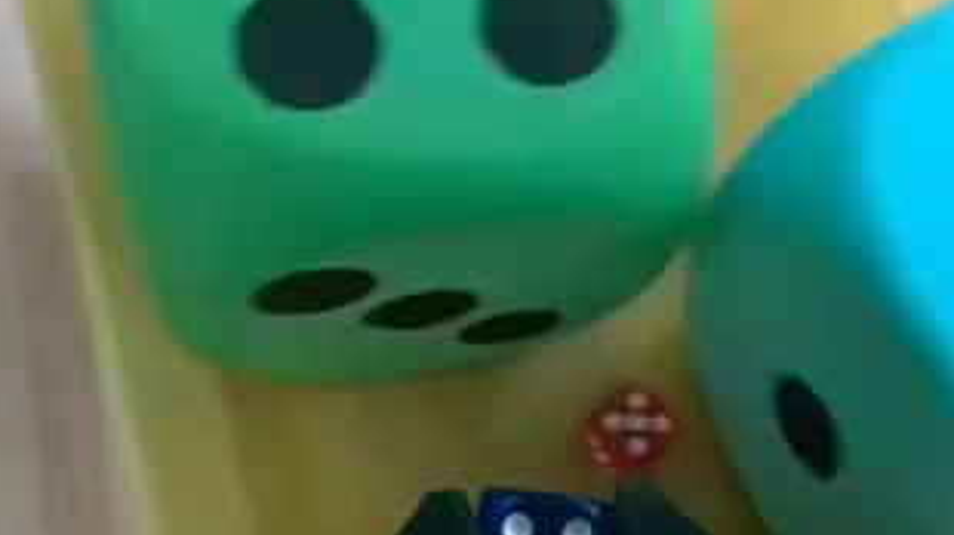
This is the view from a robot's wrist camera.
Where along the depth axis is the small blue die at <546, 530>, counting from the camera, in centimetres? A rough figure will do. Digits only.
10
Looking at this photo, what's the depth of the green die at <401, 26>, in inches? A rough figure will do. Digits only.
5
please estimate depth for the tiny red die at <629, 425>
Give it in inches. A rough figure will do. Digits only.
8
